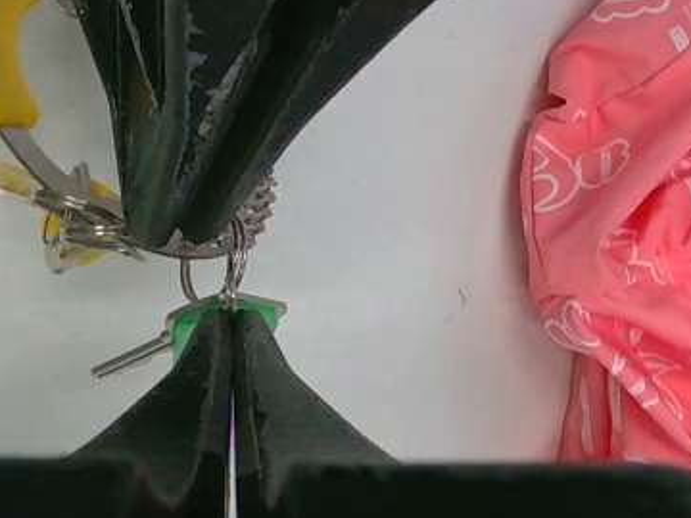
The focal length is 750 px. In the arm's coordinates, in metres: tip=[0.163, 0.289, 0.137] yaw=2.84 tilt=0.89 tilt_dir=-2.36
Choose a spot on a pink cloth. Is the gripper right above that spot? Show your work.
Pink cloth: at (690, 179)
Where the gripper would land: (48, 245)
Gap right in the picture ≈ 0.312 m
Gap up in the picture ≈ 0.016 m
Picture right, in the arm's axes = (cos(yaw), sin(yaw)) = (cos(2.84), sin(2.84)) = (-0.955, 0.297)
Picture up, in the arm's axes = (-sin(yaw), cos(yaw)) = (-0.297, -0.955)
Move = gap right × picture right + gap up × picture up = 0.312 × (-0.955, 0.297) + 0.016 × (-0.297, -0.955) = (-0.303, 0.077) m
Target = tip + move = (0.163, 0.289) + (-0.303, 0.077) = (-0.140, 0.366) m
Distance to move = √((-0.303)² + 0.077²) = 0.313 m
Lined up (within 0.02 m)? 0.313 ≥ 0.02, so no
